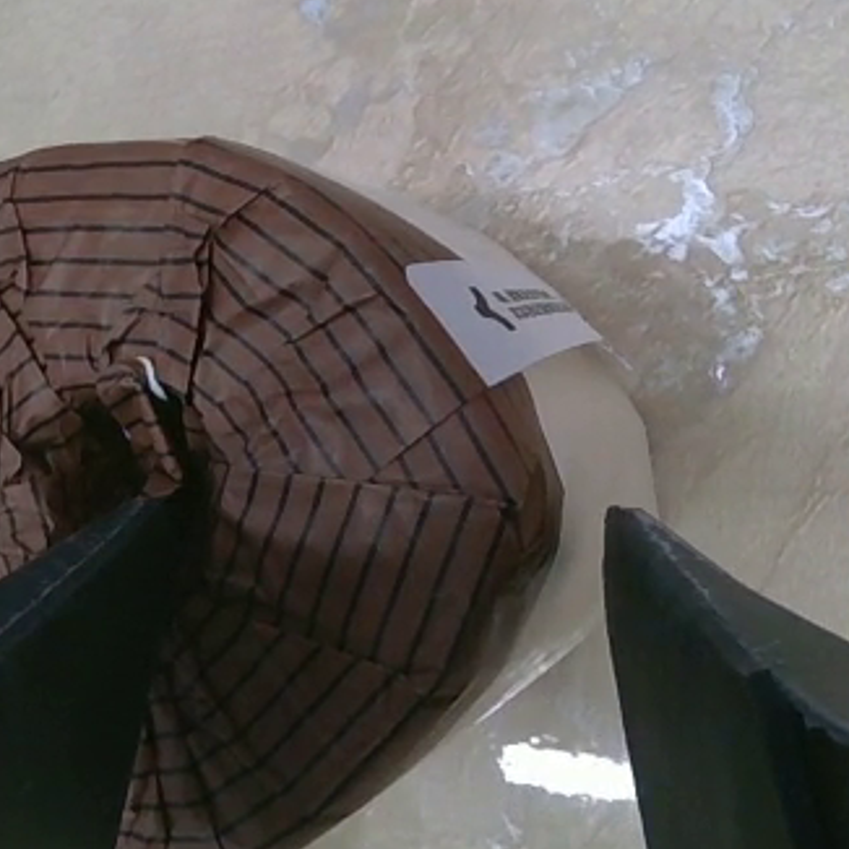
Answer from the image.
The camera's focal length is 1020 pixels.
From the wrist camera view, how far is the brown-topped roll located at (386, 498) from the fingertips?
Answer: 2.3 centimetres
